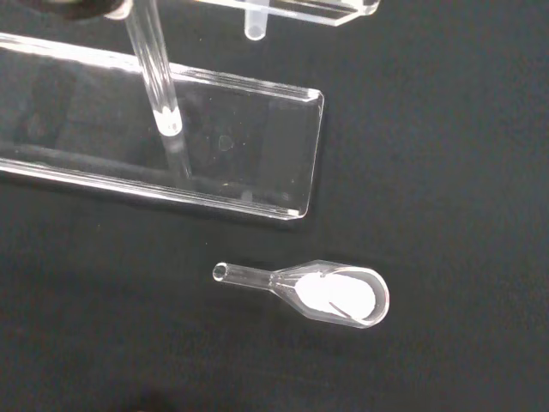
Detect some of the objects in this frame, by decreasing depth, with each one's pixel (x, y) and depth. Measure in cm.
clear glass weighing funnel: [70, 114]; 35.4 cm
clear glass weighing funnel: [352, 296]; 31.7 cm
white powder: [334, 293]; 31.6 cm
translucent plastic tube: [143, 27]; 25.2 cm
translucent plastic tube: [256, 21]; 24.3 cm

